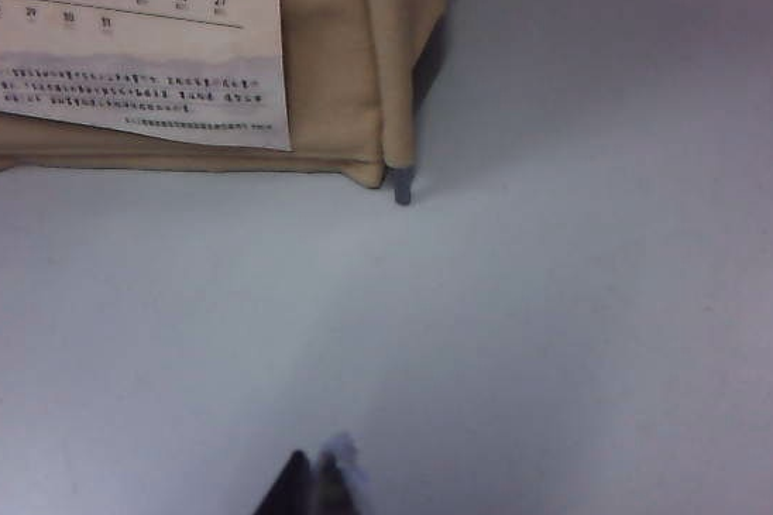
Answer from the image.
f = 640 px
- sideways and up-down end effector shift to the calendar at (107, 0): left: 74 mm / up: 33 mm
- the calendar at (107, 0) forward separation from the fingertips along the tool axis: 137 mm
